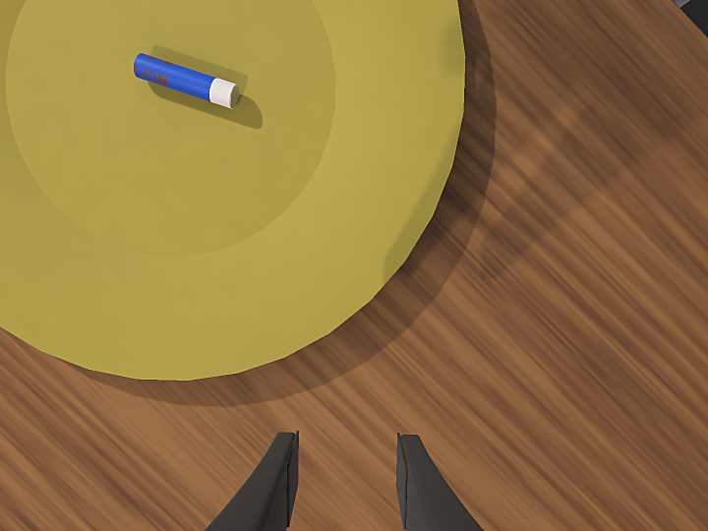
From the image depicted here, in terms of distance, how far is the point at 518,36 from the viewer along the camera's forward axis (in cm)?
21.0

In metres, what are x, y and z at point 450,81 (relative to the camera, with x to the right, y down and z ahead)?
(0.041, -0.078, 0.199)

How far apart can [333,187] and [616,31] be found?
0.466ft

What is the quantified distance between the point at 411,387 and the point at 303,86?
147 millimetres

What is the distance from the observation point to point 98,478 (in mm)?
231

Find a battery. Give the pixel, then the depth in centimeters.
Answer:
(186, 81), 20.1 centimeters

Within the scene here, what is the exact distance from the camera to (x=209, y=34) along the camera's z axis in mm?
210

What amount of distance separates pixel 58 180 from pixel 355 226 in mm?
138

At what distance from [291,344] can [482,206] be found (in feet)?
0.348

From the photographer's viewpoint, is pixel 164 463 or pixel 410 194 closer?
pixel 410 194

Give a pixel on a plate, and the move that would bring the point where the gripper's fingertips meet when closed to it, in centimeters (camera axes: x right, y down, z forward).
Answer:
(208,190), offset (-6.4, -9.3, 7.1)

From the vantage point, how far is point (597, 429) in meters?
0.221

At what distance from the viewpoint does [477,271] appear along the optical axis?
0.218m

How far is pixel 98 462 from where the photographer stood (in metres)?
0.230

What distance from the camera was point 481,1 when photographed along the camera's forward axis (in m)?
0.209

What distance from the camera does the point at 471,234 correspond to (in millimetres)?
217

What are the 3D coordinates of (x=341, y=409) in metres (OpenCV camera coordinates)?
(-0.006, 0.068, 0.224)
